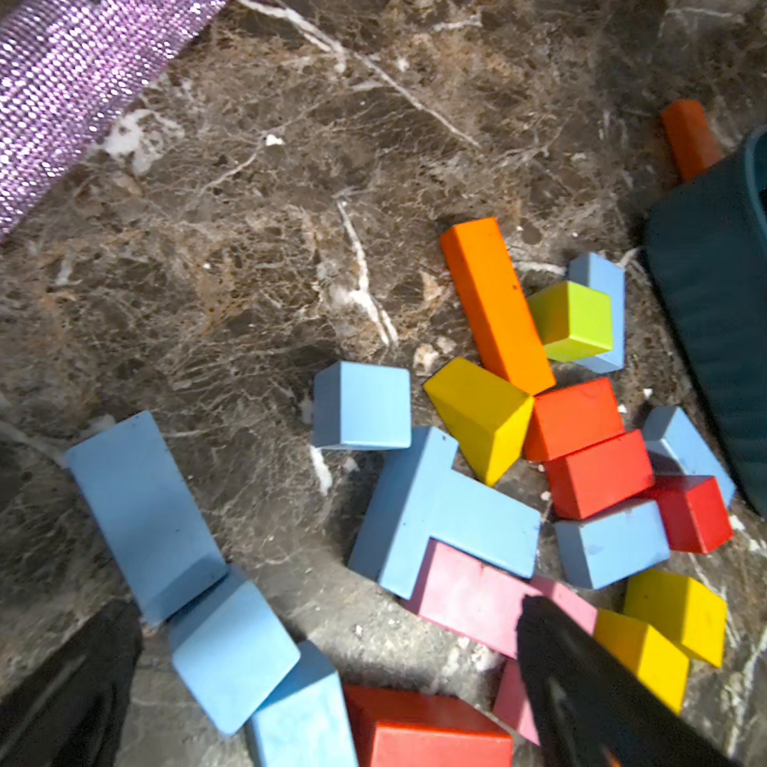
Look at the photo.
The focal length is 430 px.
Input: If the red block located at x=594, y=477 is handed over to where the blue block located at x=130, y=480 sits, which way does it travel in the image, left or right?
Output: Left.
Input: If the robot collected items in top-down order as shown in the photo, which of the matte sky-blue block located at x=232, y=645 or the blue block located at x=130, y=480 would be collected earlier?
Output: The blue block.
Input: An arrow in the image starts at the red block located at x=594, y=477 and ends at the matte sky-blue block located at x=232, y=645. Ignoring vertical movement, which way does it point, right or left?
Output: Left.
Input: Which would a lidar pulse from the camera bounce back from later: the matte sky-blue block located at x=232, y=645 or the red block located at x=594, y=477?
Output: The red block.
